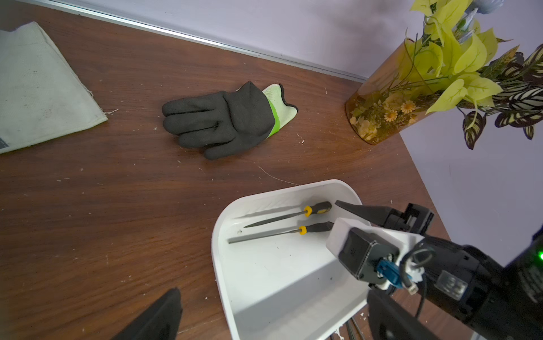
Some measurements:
Prompt: What's the forward offset of the black glove from the fingertips along the tool axis? Reply in plain English.
Response: Approx. 241 mm.

Prompt: What distance along the pointing axis separates the jaws from the storage box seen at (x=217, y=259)? Reply in plain English.
Response: I'd say 69 mm.

Prompt: Give the vertical distance between the gripper's pointing direction and the black glove in the hand-mounted camera view. Reply in plain English.
Response: Just 37 mm up.

Prompt: How far should the hand move laterally to line up with the black glove? Reply in plain English.
Response: It comes to 75 mm to the left.

Prompt: does the gripper need to shift right to line up with the storage box
Response: No

